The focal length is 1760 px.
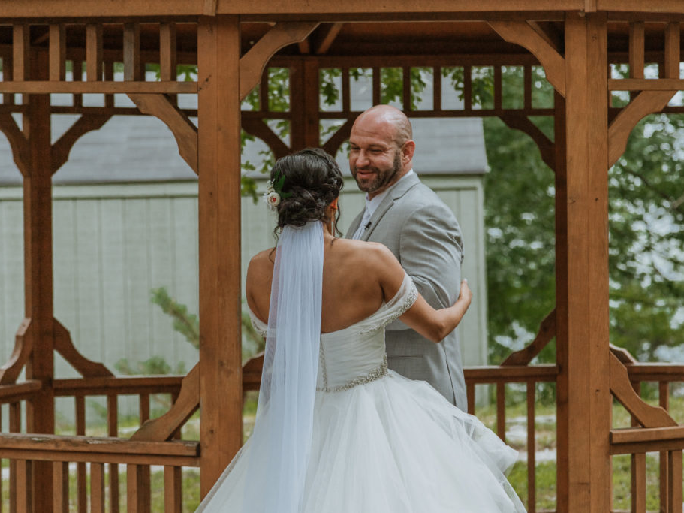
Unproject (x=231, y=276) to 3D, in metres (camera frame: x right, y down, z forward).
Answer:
(-0.47, 0.08, 7.46)

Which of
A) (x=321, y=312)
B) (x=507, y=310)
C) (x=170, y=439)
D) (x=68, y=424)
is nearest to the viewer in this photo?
(x=321, y=312)

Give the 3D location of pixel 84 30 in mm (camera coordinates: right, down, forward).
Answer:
(-1517, -1331, 10323)

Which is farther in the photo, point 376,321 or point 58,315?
point 58,315

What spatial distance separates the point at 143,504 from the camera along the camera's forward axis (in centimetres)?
814

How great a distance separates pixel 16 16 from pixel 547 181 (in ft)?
73.5

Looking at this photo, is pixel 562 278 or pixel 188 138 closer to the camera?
pixel 188 138

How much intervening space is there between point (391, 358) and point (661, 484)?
3567 mm

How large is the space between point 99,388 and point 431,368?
4706 millimetres

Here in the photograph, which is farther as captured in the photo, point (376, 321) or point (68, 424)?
point (68, 424)

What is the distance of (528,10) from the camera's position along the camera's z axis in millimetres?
7234

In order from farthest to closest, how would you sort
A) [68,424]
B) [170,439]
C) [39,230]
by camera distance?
[68,424] > [39,230] > [170,439]

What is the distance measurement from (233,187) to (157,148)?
16413mm

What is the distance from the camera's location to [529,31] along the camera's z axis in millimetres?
7413

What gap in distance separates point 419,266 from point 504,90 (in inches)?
899

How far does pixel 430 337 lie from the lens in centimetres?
667

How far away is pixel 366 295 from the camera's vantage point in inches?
249

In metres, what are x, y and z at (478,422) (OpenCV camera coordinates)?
(0.54, 0.65, 6.90)

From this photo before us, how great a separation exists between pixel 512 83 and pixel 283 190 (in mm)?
22978

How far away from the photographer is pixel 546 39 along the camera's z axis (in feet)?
24.6

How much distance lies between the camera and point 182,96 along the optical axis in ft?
81.5

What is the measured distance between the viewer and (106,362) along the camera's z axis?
22490mm

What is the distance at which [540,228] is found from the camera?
29311mm
